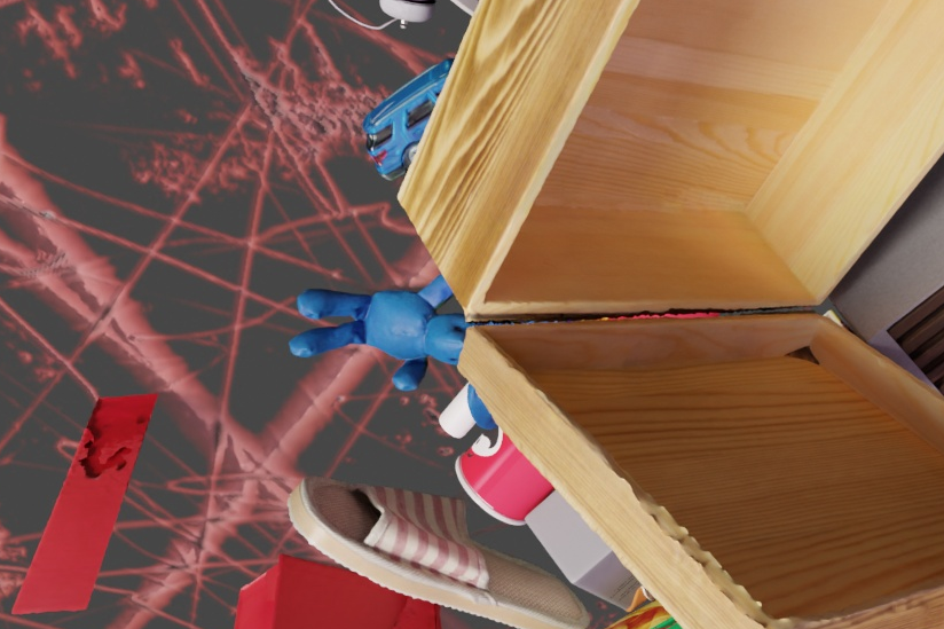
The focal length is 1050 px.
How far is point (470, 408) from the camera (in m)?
0.73
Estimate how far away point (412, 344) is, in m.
0.66
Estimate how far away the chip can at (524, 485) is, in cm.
73.0
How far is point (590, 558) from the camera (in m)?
0.75
